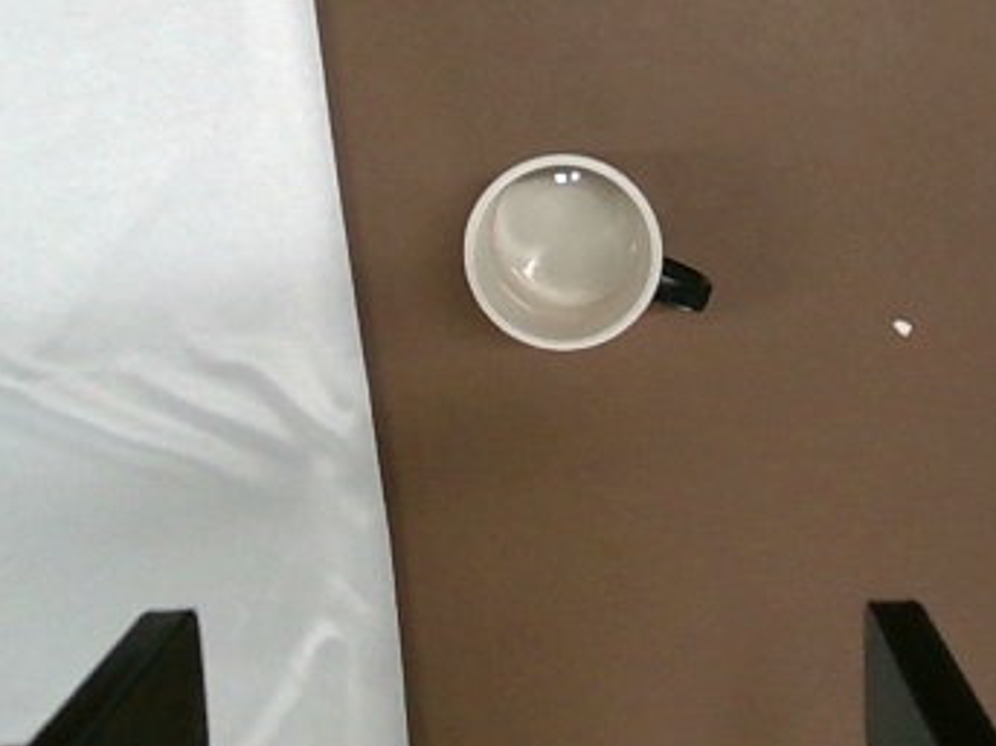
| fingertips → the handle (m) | 0.448 |
